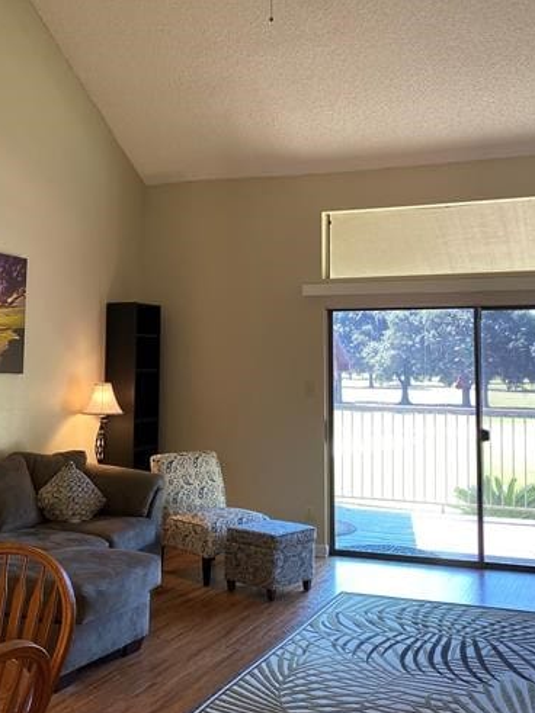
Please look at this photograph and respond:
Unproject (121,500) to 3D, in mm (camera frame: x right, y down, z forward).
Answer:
(-1036, 1016, 5953)

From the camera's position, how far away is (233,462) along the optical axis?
7.34 m

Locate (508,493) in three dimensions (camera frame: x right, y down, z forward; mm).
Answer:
(1897, 1072, 6533)

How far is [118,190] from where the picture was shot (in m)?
7.36

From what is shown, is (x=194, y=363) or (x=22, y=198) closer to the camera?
(x=22, y=198)

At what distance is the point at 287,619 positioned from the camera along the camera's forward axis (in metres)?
5.16

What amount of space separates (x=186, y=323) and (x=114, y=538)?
260 centimetres

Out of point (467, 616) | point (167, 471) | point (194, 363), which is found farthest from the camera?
point (194, 363)

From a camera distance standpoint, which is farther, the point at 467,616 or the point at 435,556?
the point at 435,556

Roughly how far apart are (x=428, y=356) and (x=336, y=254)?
120 cm

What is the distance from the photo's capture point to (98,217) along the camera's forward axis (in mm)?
7067

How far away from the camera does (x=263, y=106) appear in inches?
257

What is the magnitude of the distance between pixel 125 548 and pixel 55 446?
136 centimetres

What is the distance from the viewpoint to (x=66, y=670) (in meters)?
4.08

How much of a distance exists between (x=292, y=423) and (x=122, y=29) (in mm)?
3470

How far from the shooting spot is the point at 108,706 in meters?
3.85

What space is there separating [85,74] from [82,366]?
240cm

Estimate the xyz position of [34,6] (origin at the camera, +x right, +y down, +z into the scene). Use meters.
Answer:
(-1.76, -2.64, 6.08)

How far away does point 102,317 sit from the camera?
7.20 metres

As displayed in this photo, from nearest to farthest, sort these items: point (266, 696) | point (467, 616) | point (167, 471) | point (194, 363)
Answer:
point (266, 696) < point (467, 616) < point (167, 471) < point (194, 363)

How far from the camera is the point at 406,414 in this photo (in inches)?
270

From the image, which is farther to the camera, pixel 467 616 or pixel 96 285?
pixel 96 285

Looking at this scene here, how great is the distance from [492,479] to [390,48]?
341 cm
